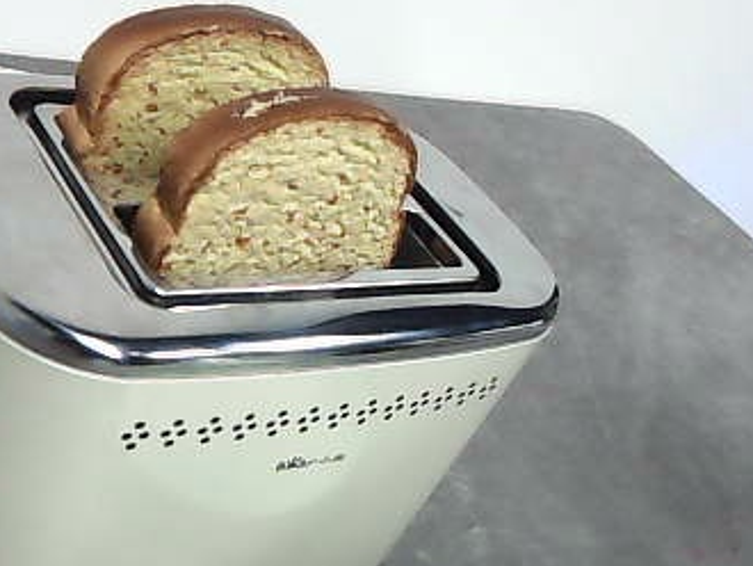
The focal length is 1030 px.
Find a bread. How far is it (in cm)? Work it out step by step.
Pixel: (167, 65)
Opposite edges: (71, 148), (275, 19)
Apparent span = √((275 - 71)² + (148 - 19)²) = 241 px
Real span ≈ 8.9 cm
Distance = focal length · real span / apparent span = 1030 · 8.9 / 241 = 38.0 cm
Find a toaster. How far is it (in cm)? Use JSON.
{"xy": [96, 457], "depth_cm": 31.9}
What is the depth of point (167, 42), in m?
0.35
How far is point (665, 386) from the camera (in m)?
0.79
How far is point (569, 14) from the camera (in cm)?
105.0
